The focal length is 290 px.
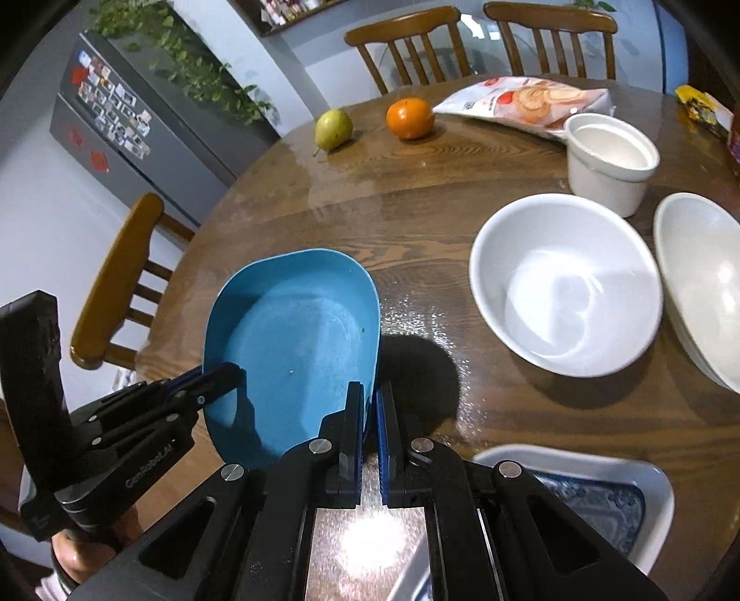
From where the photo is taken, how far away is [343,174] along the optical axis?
0.335m

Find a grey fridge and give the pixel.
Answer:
(138, 120)

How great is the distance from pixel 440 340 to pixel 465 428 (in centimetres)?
6.2

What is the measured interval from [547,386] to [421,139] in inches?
12.37

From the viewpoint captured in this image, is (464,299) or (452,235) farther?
(452,235)

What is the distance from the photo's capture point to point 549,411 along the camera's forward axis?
0.449ft

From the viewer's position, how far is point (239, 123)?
39.42 inches

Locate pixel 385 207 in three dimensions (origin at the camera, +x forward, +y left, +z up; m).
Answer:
(0.270, -0.018, 0.109)

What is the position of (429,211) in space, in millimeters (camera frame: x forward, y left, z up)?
(244, -57, 96)

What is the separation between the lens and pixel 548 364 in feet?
0.361

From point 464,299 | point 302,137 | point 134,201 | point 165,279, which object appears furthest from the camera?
point 134,201

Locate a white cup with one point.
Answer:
(606,162)

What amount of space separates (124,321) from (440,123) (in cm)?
65.7

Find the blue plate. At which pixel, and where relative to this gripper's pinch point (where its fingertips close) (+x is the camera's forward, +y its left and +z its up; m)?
(296,351), offset (0.032, 0.042, 0.016)

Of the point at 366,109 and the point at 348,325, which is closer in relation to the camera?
the point at 348,325

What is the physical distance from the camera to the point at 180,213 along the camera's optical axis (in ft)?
3.980

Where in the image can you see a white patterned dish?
[601, 490]

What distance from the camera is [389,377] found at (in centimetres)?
19.1

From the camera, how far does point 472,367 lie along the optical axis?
0.170 meters

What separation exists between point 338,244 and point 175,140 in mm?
1090

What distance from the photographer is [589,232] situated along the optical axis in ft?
0.452
